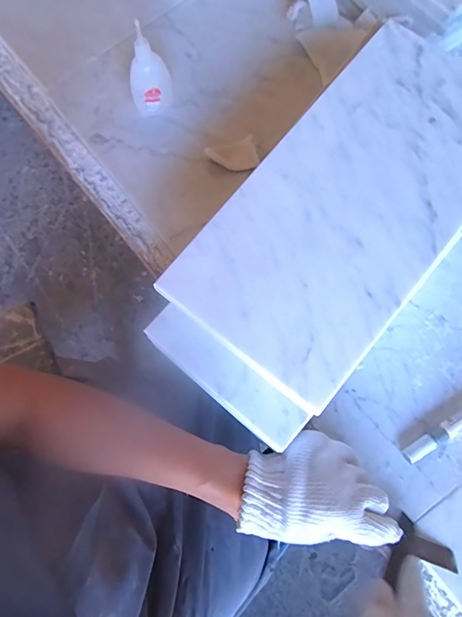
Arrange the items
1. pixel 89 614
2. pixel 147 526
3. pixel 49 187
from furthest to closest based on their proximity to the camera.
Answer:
1. pixel 49 187
2. pixel 147 526
3. pixel 89 614

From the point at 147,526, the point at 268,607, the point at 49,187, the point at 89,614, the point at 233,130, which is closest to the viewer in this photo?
the point at 89,614

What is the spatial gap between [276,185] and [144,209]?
0.19 m

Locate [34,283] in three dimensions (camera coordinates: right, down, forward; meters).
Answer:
(-0.634, -0.073, 1.301)

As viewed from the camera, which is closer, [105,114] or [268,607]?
[105,114]

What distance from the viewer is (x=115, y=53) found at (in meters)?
0.52

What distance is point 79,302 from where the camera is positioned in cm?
128.5

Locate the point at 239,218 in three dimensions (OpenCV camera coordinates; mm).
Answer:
(5, -66, 320)

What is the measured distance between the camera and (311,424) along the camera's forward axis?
35.4cm

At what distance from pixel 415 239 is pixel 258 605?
112.2 cm

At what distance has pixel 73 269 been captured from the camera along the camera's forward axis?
4.304ft

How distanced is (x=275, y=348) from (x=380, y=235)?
11.8cm

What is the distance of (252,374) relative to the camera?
33.3 centimetres

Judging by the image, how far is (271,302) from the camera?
0.30 metres

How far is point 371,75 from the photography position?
362mm

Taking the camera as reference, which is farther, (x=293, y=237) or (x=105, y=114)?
(x=105, y=114)

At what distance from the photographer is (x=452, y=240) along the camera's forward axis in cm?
31.6

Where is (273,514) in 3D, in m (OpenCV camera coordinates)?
(0.033, 0.167, 0.314)

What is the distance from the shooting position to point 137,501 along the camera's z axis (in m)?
0.41

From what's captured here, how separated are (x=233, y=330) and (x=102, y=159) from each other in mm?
304

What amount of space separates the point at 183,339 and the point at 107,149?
268 mm

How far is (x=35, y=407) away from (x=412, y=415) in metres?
0.34

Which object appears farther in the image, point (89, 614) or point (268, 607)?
point (268, 607)
